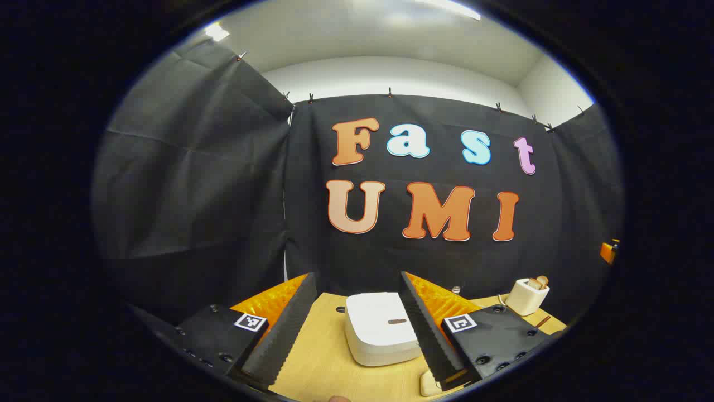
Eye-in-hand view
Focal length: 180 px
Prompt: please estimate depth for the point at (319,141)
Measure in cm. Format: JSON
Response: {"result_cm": 99.8}

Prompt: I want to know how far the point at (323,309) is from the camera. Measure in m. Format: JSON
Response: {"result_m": 0.676}

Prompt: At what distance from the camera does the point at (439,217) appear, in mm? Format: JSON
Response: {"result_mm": 796}

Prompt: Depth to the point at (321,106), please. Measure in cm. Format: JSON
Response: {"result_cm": 103.6}

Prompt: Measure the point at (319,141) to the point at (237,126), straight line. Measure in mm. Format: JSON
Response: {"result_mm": 500}

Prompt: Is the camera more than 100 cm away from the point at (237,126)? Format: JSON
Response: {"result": false}

